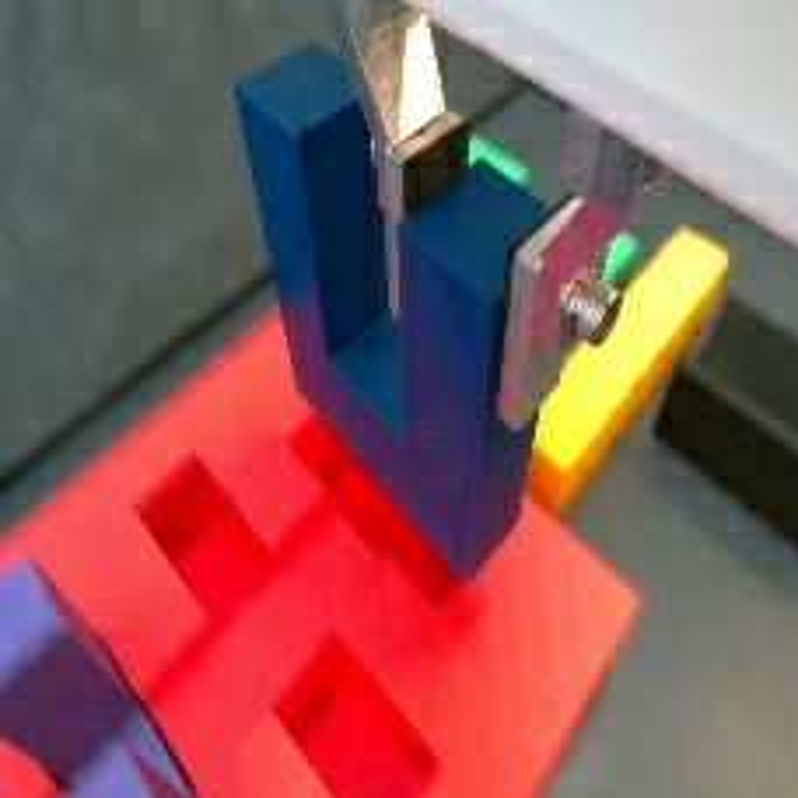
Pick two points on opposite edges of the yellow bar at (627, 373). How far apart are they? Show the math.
True size ~ 4.6 cm
Edges: (591, 346), (650, 390)
Size in pixels = sqrt((650 - 591)**2 + (390 - 346)**2) = 74 px
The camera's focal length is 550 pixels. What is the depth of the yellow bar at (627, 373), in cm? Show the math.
Distance from the camera = focal length * true size / size in pixels = 550 * 4.6 / 74 = 34.2 cm
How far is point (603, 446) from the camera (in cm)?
33.2
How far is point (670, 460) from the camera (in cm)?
34.5
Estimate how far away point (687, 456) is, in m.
0.342
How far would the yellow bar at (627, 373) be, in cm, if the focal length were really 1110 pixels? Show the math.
Distance from the camera = focal length * true size / size in pixels = 1110 * 4.6 / 74 = 69.0 cm
